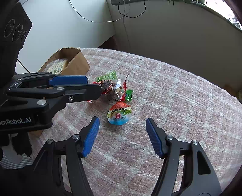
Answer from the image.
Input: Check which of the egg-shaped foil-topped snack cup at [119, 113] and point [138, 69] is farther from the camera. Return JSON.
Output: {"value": "point [138, 69]"}
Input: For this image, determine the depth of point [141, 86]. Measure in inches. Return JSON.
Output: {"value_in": 7.3}
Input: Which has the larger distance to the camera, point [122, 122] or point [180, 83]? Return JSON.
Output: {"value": "point [180, 83]"}
